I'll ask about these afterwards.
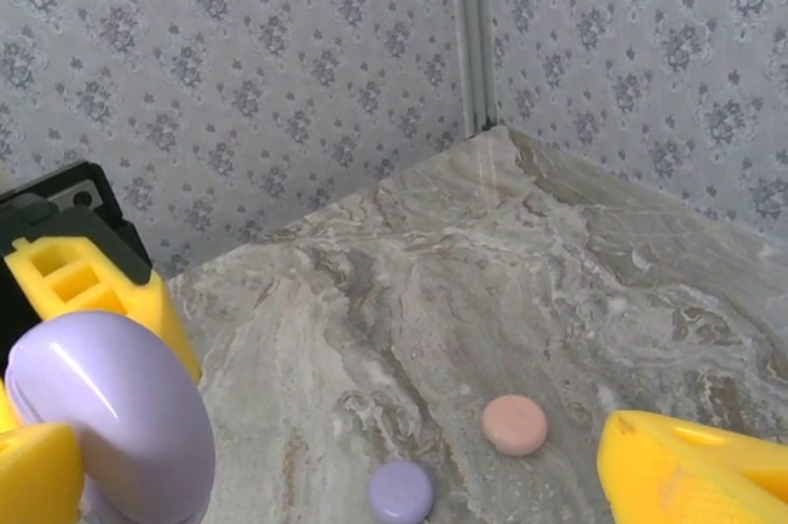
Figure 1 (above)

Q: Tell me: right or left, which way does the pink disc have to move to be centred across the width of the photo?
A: left
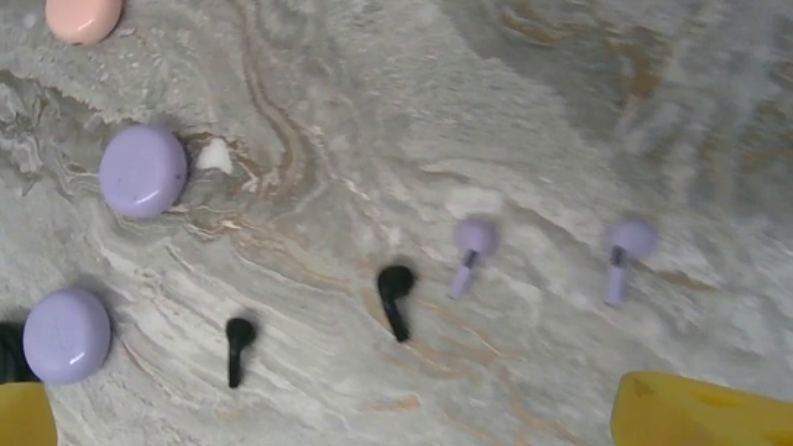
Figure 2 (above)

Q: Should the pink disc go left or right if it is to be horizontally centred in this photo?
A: right
